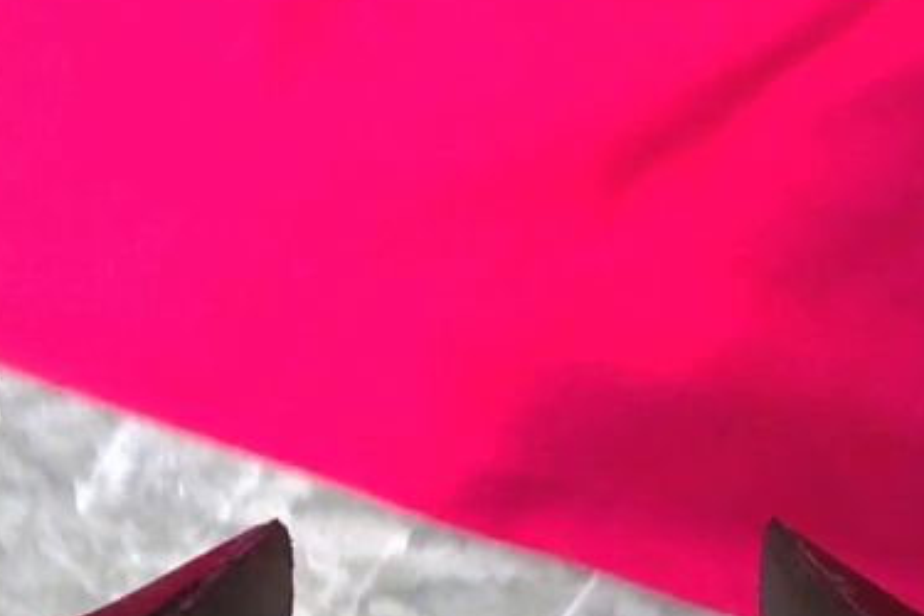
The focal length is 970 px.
Input: How far forward is the crimson cloth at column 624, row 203, measured from the fingertips along where the gripper points? No need to be exact.
Output: 0.07 metres
Input: Is the crimson cloth on the left or right of the gripper as seen in the photo?
Output: Right
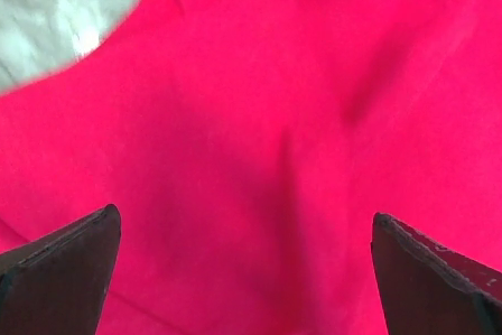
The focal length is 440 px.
Input: How far forward is the crimson cloth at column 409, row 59, measured from the fingertips along where the gripper points? No need to be exact.
Output: 0.12 metres
Input: Is the crimson cloth on the left or right of the gripper as seen in the photo?
Output: Right
